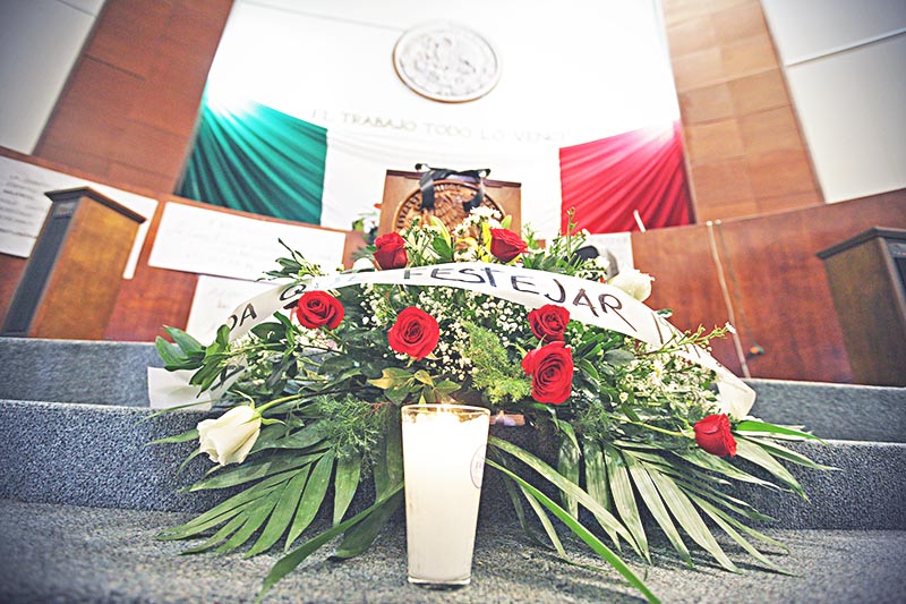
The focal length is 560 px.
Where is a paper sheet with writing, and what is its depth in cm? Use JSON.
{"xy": [234, 244], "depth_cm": 298.6}
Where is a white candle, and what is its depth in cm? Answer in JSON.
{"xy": [443, 488], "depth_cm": 55.6}
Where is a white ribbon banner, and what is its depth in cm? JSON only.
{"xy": [522, 294], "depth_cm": 70.7}
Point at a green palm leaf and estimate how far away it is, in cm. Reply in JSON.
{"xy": [566, 487], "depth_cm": 64.2}
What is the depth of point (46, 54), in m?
2.97
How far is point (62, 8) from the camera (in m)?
3.10
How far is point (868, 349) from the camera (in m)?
1.81
